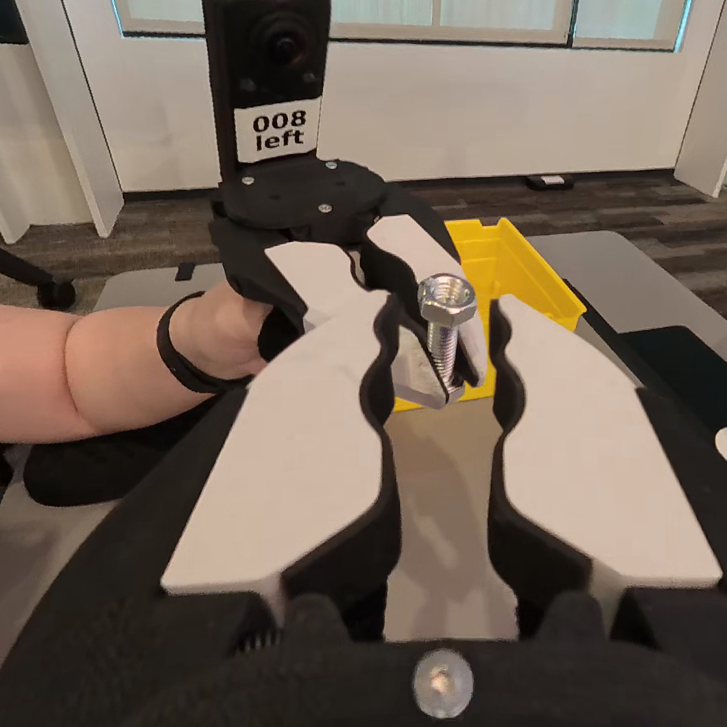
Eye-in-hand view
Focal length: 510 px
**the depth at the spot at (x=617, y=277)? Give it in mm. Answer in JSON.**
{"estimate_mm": 674}

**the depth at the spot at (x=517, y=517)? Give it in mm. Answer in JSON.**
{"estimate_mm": 70}

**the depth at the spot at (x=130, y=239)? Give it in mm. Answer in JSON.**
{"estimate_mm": 2495}

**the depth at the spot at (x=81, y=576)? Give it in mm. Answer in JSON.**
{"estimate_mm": 73}

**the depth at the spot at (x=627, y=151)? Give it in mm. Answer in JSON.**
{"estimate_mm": 2936}

